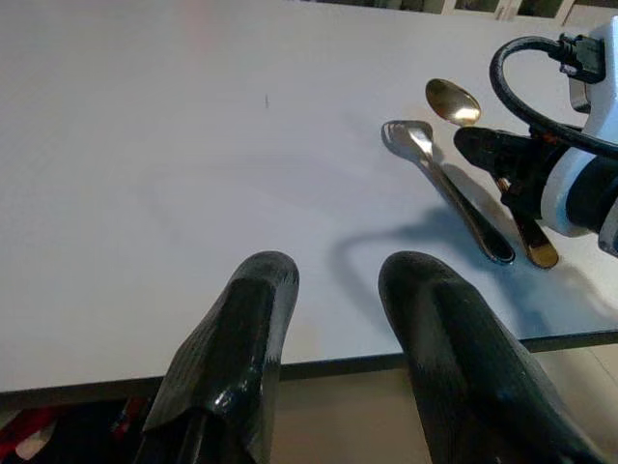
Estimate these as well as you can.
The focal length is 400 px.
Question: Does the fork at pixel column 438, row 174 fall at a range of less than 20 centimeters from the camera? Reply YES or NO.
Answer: NO

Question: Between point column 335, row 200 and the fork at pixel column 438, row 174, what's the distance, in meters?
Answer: 0.093 meters

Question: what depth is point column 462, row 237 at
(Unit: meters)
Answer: 0.257 meters

